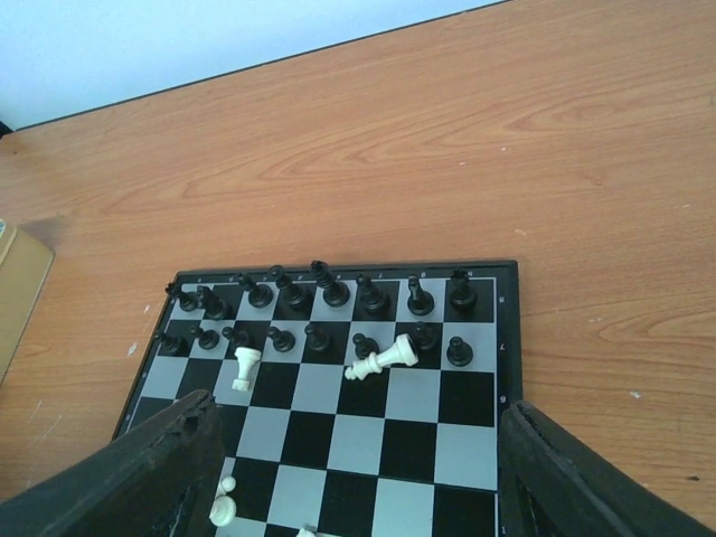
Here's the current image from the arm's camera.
The camera is separated from the spot at column 676, row 154 by 31.3 cm.
The spot at column 101, row 289 appears at a camera distance of 42.8 cm.
In camera coordinates, the spot at column 131, row 319 has a depth of 39.3 cm.
Given the spot at column 623, row 43 and the spot at column 332, row 412, the farther one from the lens is the spot at column 623, row 43.
The distance from the camera to the spot at column 482, row 424 comes out to 24.5 cm.
The spot at column 104, row 34 sits 57.7 cm from the camera.
